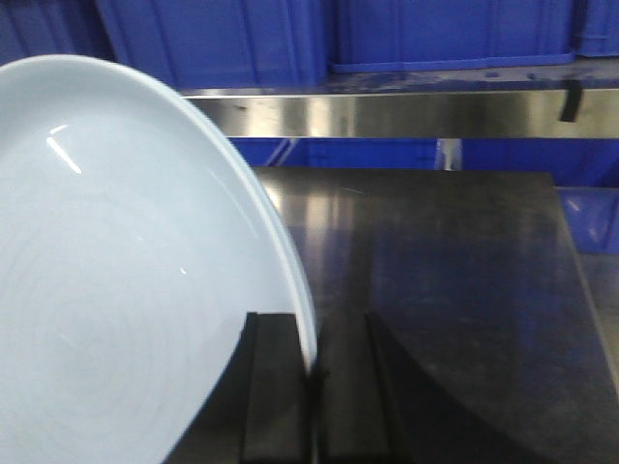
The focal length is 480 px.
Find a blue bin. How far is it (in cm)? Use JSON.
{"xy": [383, 34], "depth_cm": 72.6}
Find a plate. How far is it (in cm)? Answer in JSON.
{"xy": [145, 239], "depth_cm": 14.9}
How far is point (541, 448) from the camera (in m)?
0.300
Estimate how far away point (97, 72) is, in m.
0.138
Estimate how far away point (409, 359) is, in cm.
9.1
